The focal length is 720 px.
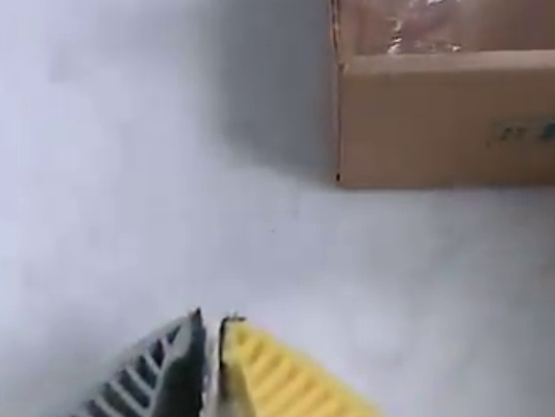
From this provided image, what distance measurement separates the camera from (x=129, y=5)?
0.220 metres

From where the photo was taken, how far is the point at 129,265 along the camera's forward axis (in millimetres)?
183

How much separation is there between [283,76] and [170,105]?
0.033 metres

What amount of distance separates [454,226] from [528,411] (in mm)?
46

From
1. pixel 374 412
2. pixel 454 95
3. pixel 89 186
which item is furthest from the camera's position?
pixel 89 186

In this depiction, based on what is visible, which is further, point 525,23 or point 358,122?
point 525,23

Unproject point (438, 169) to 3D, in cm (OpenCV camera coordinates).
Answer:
(3.9, -1.0, 17.8)

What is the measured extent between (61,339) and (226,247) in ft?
0.152

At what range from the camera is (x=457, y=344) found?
0.552 ft

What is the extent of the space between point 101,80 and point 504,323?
127 millimetres

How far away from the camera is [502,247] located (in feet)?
0.582

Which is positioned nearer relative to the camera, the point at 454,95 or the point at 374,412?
the point at 374,412

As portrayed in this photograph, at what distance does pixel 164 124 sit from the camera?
0.200 meters

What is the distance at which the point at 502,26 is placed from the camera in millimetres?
205

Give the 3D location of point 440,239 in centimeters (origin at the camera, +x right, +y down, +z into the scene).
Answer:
(4.0, 0.8, 17.9)

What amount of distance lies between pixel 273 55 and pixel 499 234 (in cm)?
8.0

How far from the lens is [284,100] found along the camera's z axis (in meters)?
0.201

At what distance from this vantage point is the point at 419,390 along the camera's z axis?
0.164m

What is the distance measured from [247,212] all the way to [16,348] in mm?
66

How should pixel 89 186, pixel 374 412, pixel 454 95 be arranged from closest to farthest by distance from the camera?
pixel 374 412
pixel 454 95
pixel 89 186

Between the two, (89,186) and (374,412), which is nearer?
(374,412)

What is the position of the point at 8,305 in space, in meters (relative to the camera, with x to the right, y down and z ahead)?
(-0.068, 0.024, 0.181)

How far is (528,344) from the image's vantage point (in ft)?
0.548
